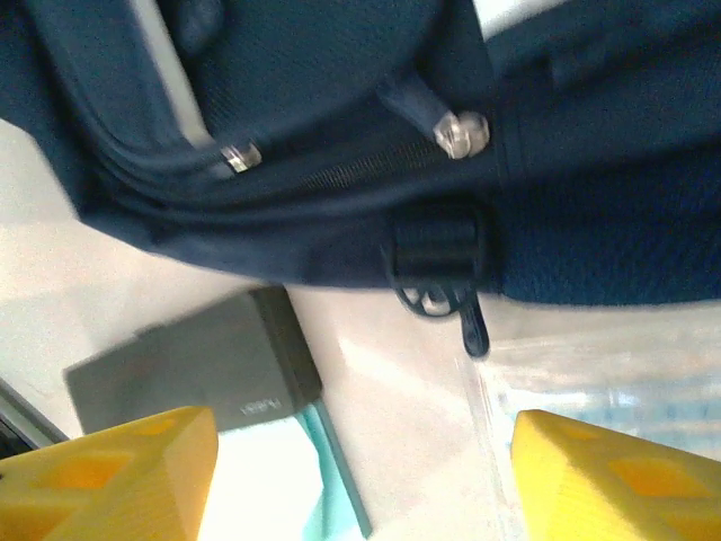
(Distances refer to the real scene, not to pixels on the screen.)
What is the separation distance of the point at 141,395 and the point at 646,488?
0.886 ft

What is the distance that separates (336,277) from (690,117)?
0.12 metres

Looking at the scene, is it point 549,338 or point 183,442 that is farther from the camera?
point 549,338

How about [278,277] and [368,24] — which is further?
[278,277]

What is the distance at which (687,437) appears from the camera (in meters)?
0.16

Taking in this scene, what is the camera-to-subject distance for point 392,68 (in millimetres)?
143

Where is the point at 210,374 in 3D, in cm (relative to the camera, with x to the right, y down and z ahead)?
(-7.9, 5.6, 23.6)

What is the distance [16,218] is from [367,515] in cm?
34.8

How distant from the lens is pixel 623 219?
138mm

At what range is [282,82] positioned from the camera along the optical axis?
0.15 m

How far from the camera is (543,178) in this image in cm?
14.6

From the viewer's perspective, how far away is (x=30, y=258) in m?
0.35

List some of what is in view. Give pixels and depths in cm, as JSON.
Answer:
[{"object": "zip pulls", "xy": [462, 133], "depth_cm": 14.5}]

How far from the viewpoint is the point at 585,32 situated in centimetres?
12.5

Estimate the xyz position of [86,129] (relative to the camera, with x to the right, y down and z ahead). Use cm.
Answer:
(-11.9, -6.2, 19.2)

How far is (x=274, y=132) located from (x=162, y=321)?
178mm

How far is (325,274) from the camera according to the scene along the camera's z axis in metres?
0.17

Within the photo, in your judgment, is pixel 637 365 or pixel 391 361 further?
pixel 391 361
